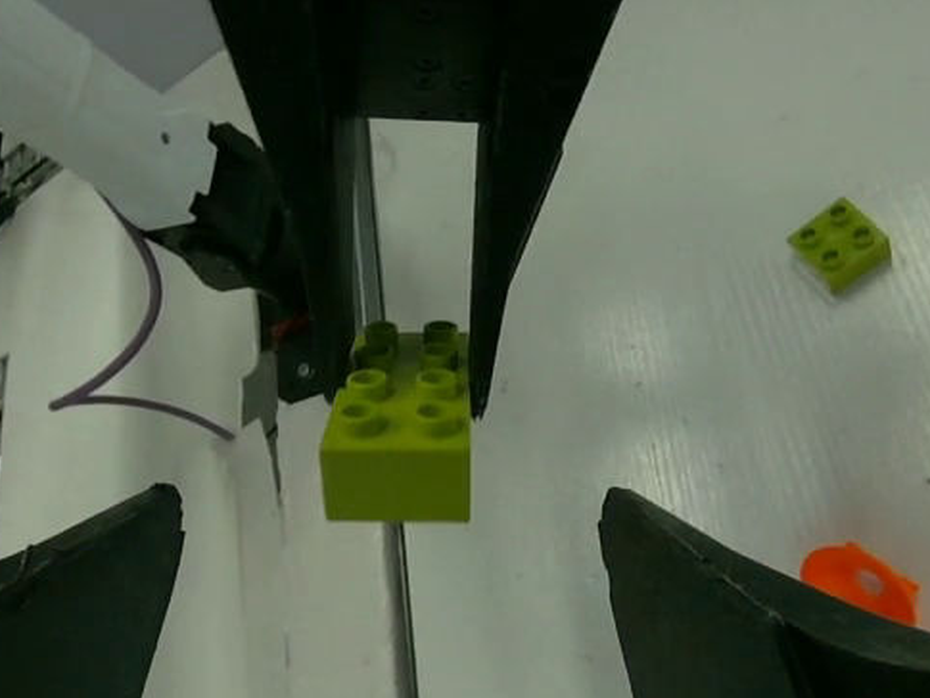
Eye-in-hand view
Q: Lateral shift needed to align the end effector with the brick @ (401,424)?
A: It comes to 0.002 meters to the right.
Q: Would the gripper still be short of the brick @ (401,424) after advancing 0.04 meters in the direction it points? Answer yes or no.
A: No.
